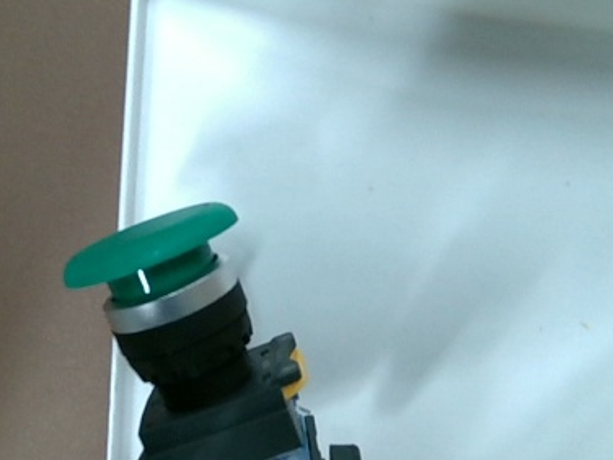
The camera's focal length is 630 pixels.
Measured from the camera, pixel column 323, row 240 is 24 cm away.
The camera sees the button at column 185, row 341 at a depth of 13 cm.
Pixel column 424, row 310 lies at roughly 25 cm from the camera.
